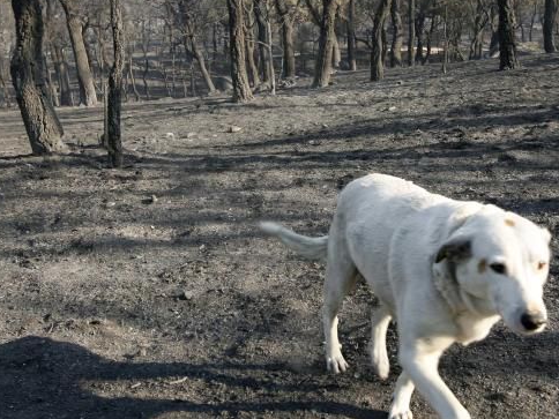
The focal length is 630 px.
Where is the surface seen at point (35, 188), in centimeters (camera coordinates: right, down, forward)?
(-326, -29, 859)

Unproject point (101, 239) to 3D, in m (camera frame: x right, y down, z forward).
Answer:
(-1.91, 0.31, 6.89)

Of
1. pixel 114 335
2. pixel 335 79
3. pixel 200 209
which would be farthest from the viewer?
pixel 335 79

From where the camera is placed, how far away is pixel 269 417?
3.73 metres

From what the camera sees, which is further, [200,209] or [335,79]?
[335,79]

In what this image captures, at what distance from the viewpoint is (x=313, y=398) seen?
153 inches

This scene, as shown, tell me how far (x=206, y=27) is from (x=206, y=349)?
40.6 metres

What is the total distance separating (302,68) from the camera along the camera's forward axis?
51146mm

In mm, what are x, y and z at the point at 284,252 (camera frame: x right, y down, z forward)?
(56, 407, 6185)

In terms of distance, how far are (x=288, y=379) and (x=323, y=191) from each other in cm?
385

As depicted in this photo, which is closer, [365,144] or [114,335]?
[114,335]

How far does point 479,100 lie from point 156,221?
7.56m

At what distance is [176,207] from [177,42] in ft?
133

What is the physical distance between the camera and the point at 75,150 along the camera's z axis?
33.7 ft

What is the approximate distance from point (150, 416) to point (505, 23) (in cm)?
1623

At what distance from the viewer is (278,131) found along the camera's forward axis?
1194 centimetres

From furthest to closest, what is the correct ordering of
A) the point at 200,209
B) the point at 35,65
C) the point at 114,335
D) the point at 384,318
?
the point at 35,65 > the point at 200,209 > the point at 114,335 > the point at 384,318

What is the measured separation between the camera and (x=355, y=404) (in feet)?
12.4

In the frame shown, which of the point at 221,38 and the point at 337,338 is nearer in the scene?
the point at 337,338

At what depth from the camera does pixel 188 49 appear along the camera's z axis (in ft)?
129

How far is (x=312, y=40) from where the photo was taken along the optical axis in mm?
56180

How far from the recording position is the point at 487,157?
8.09m

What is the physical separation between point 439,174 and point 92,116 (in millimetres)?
14429
